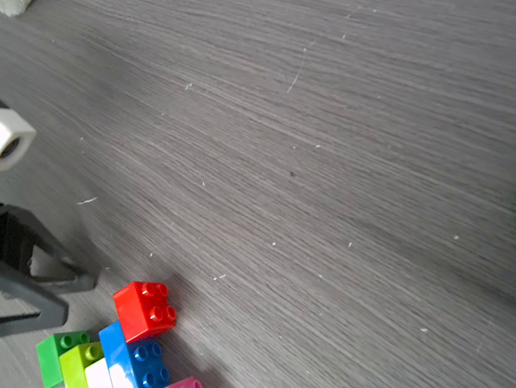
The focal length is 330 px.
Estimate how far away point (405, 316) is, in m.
0.177
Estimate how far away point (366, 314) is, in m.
0.185
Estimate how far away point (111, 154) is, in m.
0.291
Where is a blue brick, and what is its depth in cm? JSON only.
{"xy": [136, 366], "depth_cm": 20.9}
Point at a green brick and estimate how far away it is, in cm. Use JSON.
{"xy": [80, 356], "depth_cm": 22.0}
